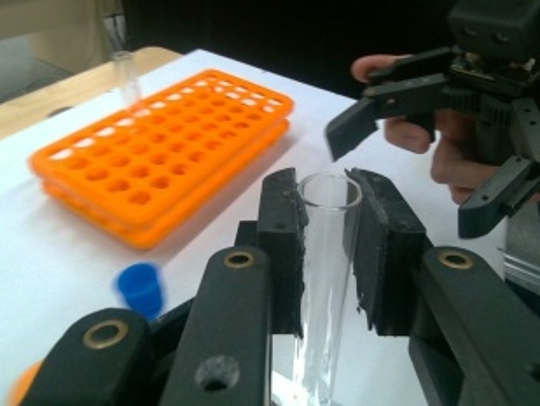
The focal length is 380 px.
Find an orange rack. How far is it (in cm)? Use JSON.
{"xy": [137, 168], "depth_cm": 30.9}
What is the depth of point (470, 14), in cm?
18.8
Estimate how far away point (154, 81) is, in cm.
52.9
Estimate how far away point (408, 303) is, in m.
0.08
